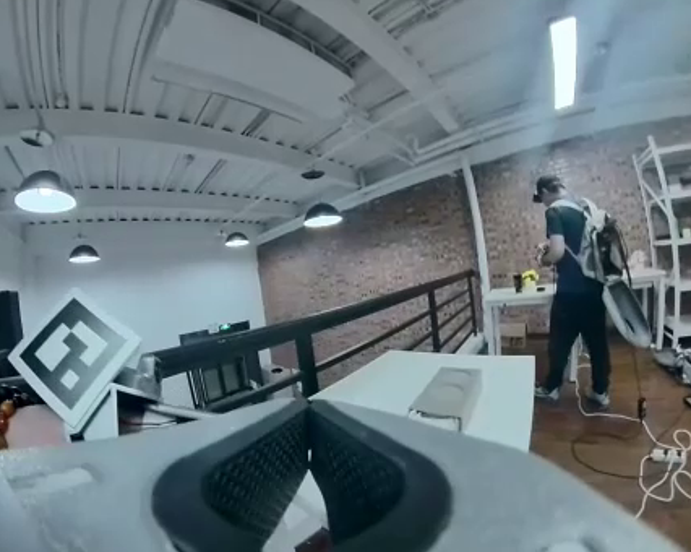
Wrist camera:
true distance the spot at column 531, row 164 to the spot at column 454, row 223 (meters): 1.19
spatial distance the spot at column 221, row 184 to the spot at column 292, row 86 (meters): 2.43
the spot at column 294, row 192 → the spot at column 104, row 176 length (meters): 3.06
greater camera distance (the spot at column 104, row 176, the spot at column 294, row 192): spot at column 294, row 192
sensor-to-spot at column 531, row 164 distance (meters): 2.47
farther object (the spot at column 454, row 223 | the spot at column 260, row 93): spot at column 454, row 223
